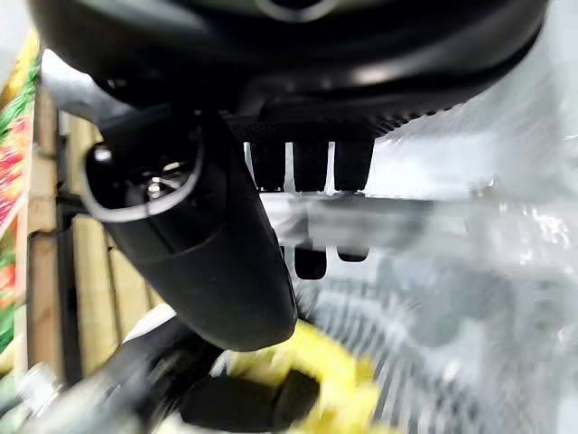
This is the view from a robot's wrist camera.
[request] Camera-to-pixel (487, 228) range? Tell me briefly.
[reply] The distance between the lens and pixel (487, 228) is 0.105 m.
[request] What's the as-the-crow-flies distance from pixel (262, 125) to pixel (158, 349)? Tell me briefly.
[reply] The distance separating pixel (262, 125) and pixel (158, 349) is roughly 0.152 m.
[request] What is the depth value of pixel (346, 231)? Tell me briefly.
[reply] The camera is separated from pixel (346, 231) by 0.118 m.
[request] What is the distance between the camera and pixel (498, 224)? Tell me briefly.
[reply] Seen from the camera, pixel (498, 224) lies at a depth of 0.104 m.
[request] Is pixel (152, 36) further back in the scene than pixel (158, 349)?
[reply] no
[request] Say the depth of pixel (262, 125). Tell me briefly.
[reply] In this image, the depth of pixel (262, 125) is roughly 0.070 m.
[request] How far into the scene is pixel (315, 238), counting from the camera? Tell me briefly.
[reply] The camera sees pixel (315, 238) at a depth of 0.121 m.
